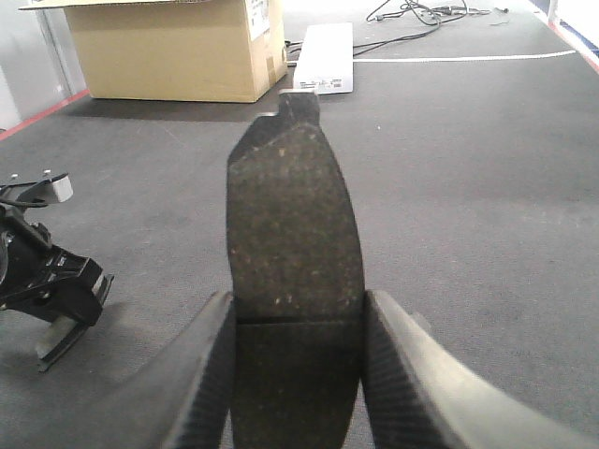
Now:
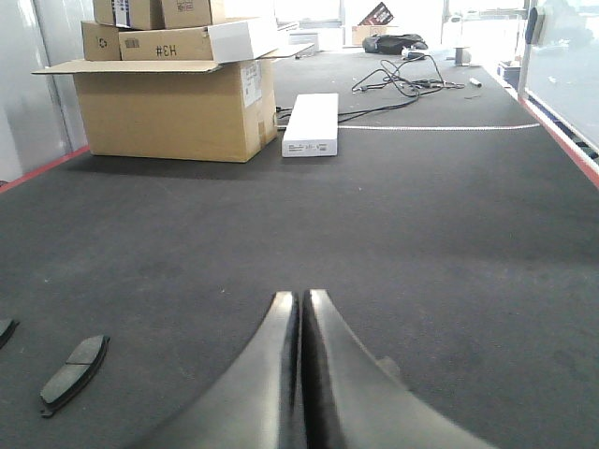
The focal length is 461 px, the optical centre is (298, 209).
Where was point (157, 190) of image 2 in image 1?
[161, 134]
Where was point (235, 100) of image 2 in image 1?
[240, 32]
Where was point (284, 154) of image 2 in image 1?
[295, 92]
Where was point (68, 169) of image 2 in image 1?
[68, 114]
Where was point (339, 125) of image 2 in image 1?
[354, 59]
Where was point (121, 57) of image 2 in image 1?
out of view
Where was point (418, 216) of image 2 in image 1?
[444, 156]
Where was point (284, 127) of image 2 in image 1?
[294, 63]
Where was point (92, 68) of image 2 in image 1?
[83, 2]
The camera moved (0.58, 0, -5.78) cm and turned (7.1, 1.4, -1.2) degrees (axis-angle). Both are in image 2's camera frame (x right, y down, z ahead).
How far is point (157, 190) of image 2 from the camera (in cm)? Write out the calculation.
Same point in image 1: (161, 134)
Lens distortion: small
Without the rotation = (161, 134) rotated by (-7.1, -1.4, 1.2) degrees = (151, 188)
Disparity in x = 151 − 157 = -6 px, too small to triangulate
Estimated depth ≈ 101.4 cm
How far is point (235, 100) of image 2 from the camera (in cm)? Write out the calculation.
Same point in image 1: (240, 32)
Lens distortion: small
Without the rotation = (240, 32) rotated by (-7.1, -1.4, 1.2) degrees = (234, 93)
Disparity in y = 93 − 100 = -7 px, too small to triangulate
Estimated depth ≈ 108.3 cm
